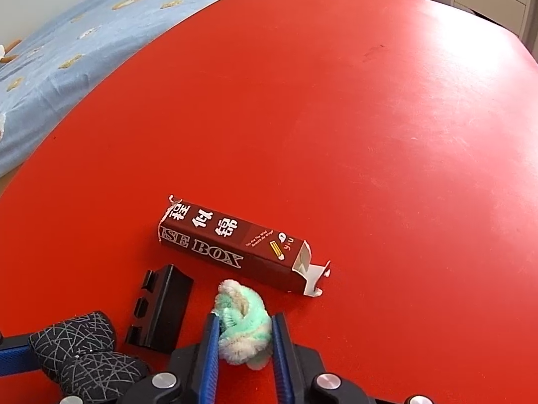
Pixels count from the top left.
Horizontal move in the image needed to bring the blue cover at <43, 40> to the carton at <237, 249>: right.
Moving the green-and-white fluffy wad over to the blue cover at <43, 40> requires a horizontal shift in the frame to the left.
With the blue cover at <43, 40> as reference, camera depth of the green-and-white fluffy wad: closer.
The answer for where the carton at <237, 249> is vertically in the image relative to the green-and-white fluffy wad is up.
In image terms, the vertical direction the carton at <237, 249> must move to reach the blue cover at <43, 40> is up.
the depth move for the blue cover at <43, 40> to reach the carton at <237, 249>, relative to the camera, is closer
